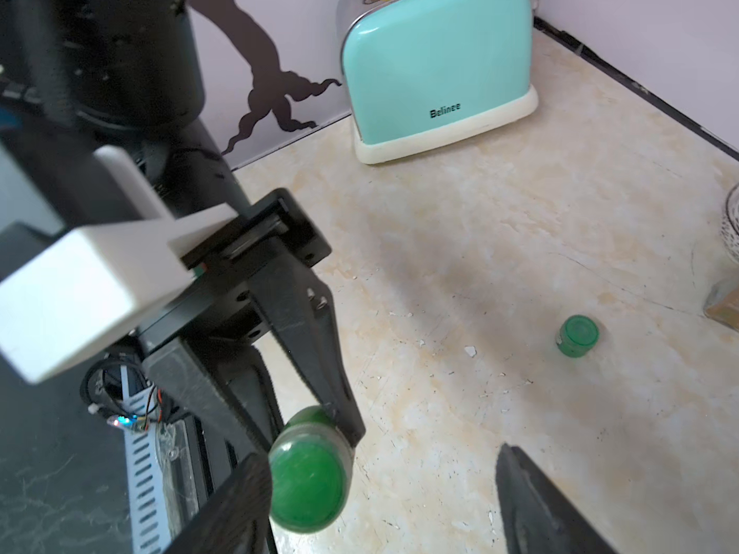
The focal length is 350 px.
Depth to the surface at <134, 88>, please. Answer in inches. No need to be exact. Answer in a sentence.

From the lens, the surface at <134, 88> is about 6in away.

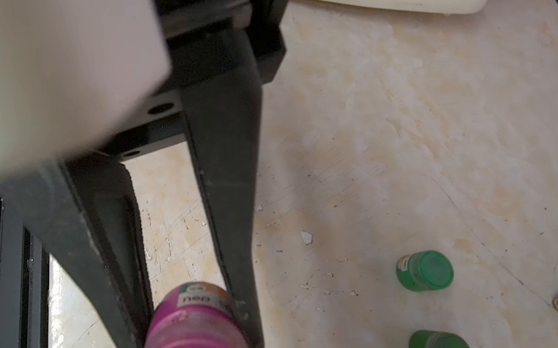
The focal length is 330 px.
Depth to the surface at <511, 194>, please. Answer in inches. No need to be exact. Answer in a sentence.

From the lens, the surface at <511, 194> is about 18in away.

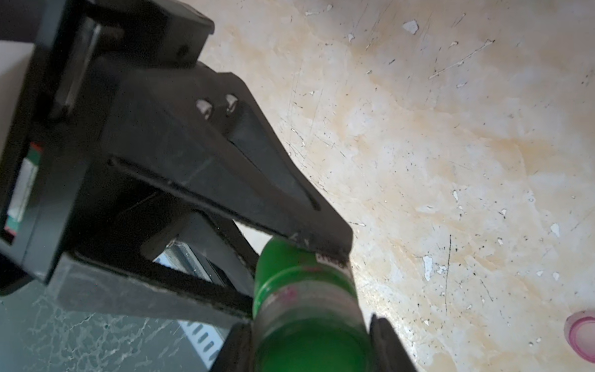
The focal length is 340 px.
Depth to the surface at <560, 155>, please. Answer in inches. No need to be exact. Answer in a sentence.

From the lens, the surface at <560, 155> is about 10in away.

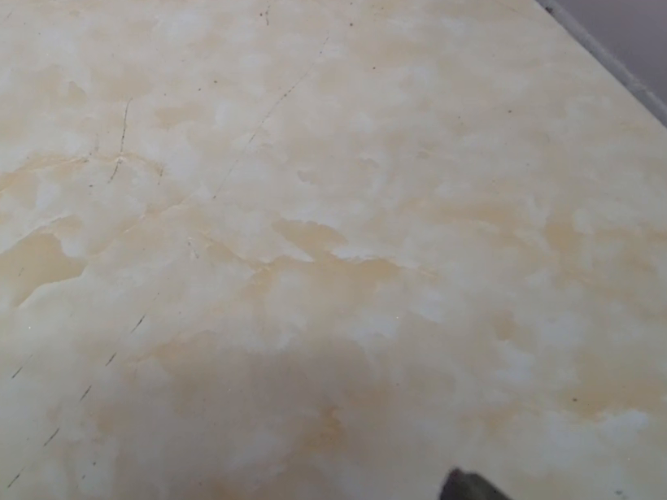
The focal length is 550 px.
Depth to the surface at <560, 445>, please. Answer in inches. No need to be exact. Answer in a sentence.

From the lens, the surface at <560, 445> is about 8in away.

